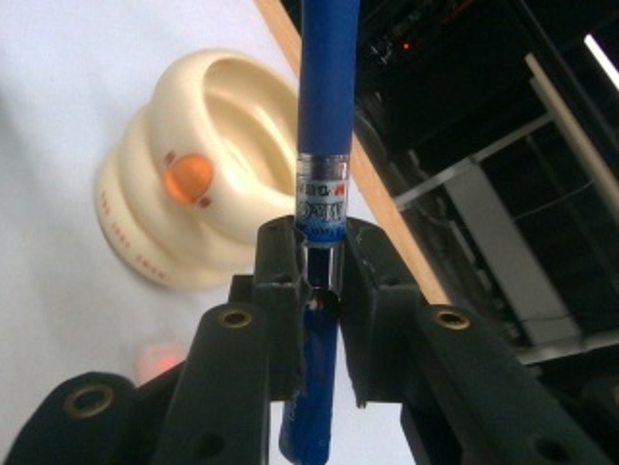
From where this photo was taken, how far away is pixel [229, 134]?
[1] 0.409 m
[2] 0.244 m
[2] 0.244 m

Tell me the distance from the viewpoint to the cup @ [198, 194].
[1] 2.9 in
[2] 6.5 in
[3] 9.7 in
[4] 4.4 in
[2] 6.5 in

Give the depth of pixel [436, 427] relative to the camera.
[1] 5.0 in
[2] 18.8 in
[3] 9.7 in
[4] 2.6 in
[4] 2.6 in

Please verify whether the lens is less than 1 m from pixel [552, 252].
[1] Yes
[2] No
[2] No

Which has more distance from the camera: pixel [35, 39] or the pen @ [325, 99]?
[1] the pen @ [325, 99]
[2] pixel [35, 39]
[2] pixel [35, 39]

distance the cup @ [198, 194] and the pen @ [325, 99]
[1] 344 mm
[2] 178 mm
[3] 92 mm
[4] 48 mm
[3] 92 mm

